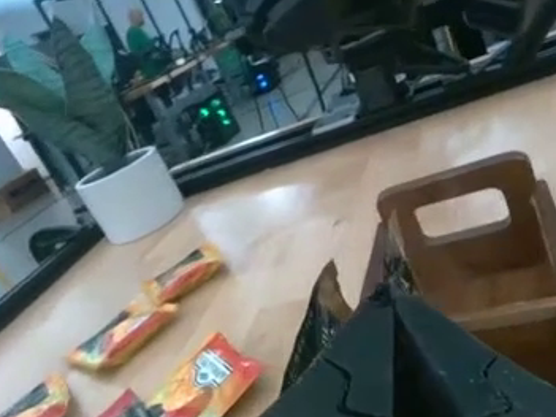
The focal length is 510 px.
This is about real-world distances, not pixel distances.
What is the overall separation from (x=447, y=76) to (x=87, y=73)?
35.6 cm

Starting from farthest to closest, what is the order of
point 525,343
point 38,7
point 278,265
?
point 38,7 → point 278,265 → point 525,343

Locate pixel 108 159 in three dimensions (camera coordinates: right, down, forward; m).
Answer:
(-0.178, -0.052, 0.571)

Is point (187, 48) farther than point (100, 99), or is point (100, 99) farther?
point (187, 48)

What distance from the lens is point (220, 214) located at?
1.707ft

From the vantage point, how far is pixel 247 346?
0.291m

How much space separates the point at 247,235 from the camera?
442 mm

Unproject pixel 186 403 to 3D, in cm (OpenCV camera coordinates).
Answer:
(-4.4, 9.6, 25.7)

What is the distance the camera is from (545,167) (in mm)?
318

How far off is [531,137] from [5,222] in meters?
5.945

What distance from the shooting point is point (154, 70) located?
16.024ft

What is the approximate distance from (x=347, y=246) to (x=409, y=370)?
0.860ft

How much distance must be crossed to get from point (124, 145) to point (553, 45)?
0.455m

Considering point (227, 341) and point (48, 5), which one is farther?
point (48, 5)

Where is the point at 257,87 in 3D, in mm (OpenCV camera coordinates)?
(-192, -1230, 5333)

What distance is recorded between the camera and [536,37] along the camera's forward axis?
0.458 meters

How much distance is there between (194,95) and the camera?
5029mm

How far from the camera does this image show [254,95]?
532.7 cm

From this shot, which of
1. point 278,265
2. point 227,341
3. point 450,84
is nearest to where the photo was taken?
point 227,341

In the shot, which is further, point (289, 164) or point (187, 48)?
point (187, 48)

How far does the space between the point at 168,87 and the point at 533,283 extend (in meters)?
4.957

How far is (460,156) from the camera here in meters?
0.393

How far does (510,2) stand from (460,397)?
0.694ft
